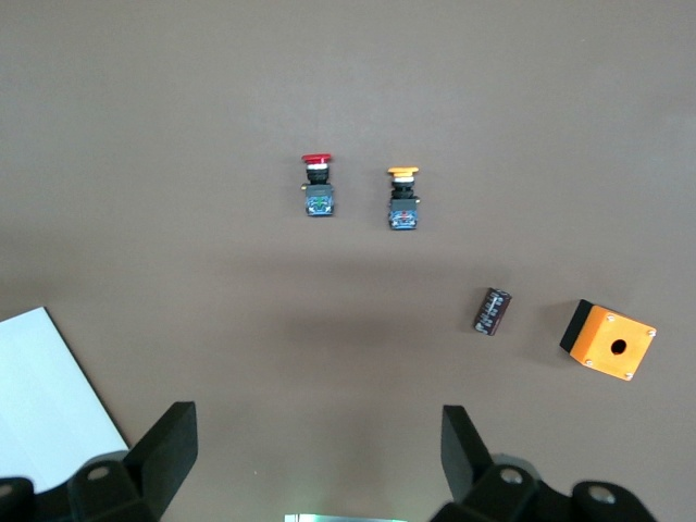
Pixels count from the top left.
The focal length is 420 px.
> How distant is pixel (365, 138) from pixel (559, 268)?
A. 0.32 meters
B. 1.13 meters
C. 2.12 meters
D. 0.60 meters
A
> Determine whether pixel (227, 342) is positioned at a distance of less than 1 meter from the camera.
A. No
B. Yes
B
> Please report the distance between the lens and pixel (157, 123).
A. 0.15 meters
B. 0.29 meters
C. 0.55 meters
C
> Tell me if pixel (189, 111) is nearer to the camera than 1 meter.
A. Yes
B. No
A
> What's the depth of pixel (236, 462) in this frame?
A. 0.33 meters
B. 0.17 meters
C. 0.65 meters
D. 1.28 meters
C
> the camera and pixel (460, 363) more than 0.3 meters apart?
A. Yes
B. No
A
> Give me the depth of pixel (559, 268).
A. 2.07 meters
B. 1.10 meters
C. 0.59 meters
C
